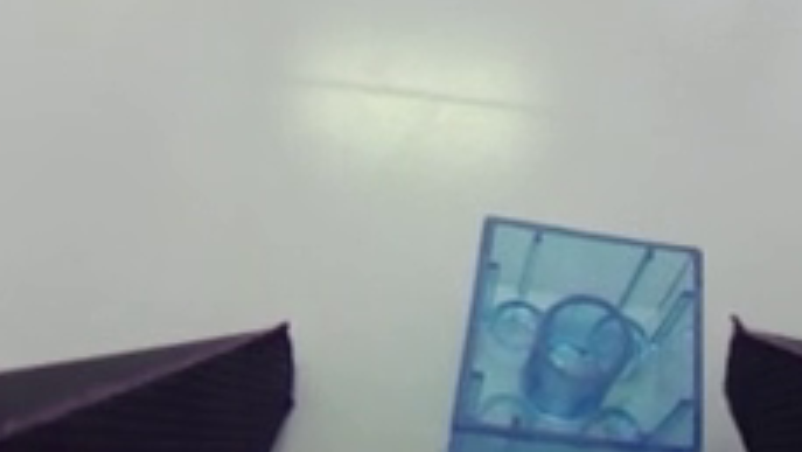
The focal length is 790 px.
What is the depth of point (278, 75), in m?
0.153
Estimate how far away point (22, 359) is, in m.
0.110
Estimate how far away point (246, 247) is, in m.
0.130
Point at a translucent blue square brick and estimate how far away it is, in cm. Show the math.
Pixel: (583, 345)
Endpoints: (467, 341), (699, 376)
Span in the image = √((699 - 467)² + (376 - 341)²) = 235 px
Actual span ≈ 3.3 cm
Depth = focal length · actual span / span in the image = 790 · 3.3 / 235 = 11.1 cm
